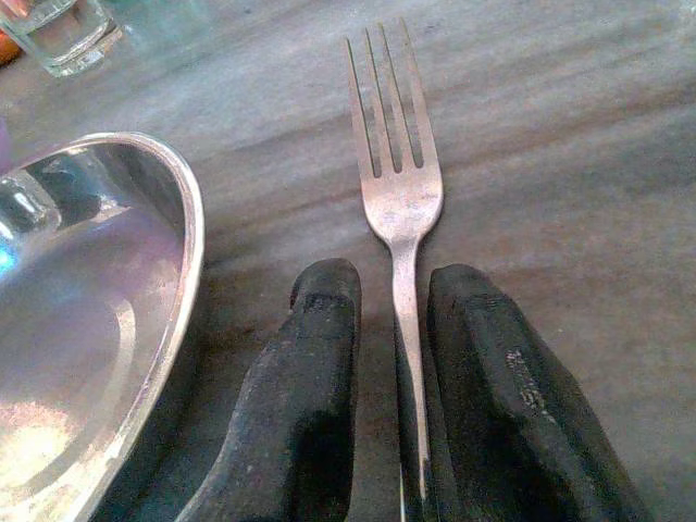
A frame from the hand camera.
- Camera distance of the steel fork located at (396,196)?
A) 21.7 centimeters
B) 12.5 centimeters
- B
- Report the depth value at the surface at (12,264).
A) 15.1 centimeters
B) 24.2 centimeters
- A
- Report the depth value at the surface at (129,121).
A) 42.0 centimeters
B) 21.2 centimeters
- B
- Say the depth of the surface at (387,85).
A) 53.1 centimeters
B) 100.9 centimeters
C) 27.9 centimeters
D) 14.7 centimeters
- D
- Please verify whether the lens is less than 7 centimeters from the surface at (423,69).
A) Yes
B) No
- B
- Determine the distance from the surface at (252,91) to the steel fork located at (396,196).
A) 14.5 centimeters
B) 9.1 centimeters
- B
